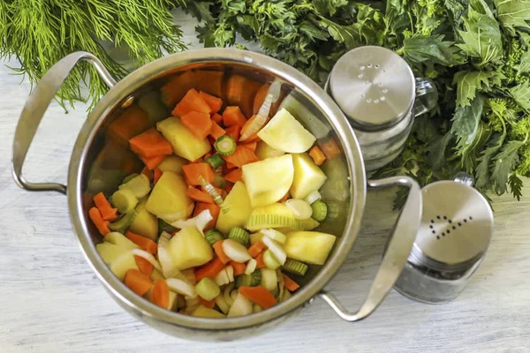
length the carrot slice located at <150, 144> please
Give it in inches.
Roughly 1.1 in.

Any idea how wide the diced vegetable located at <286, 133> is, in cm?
I'd put it at 3.0 cm.

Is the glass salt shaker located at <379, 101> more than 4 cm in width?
yes

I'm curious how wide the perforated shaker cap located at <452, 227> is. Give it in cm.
5.3 cm or so.

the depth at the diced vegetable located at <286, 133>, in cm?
Looks like 53.7 cm.

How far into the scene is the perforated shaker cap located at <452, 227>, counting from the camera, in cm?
Close to 53.2 cm.

